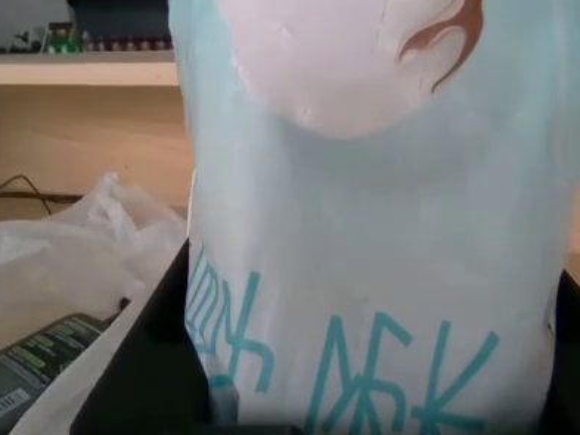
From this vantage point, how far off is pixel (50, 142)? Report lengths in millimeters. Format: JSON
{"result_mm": 650}
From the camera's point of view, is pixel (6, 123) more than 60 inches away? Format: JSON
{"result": false}
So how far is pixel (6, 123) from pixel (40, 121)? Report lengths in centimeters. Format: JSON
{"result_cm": 6.2}
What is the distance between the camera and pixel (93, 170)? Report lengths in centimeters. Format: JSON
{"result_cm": 63.9}
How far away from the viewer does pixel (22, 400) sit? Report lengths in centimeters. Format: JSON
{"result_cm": 27.5}
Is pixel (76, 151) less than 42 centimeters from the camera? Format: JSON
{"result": false}
